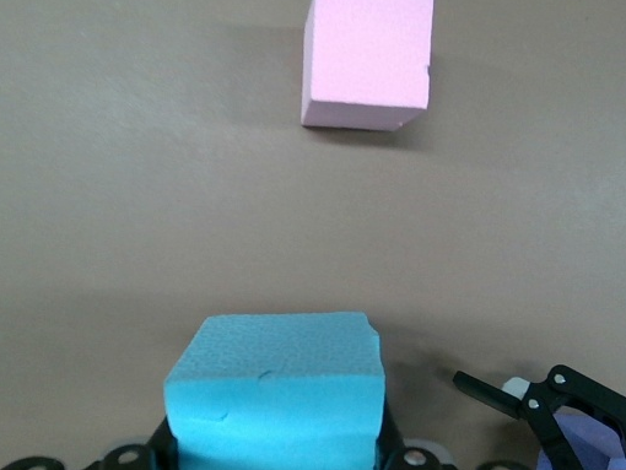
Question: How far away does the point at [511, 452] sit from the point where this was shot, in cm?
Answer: 31.4

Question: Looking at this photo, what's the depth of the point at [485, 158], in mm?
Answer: 302

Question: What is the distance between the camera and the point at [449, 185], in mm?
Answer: 300

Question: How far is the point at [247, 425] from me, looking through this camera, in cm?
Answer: 11.8

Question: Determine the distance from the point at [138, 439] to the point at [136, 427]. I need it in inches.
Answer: 0.3

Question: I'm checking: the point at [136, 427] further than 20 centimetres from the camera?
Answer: yes

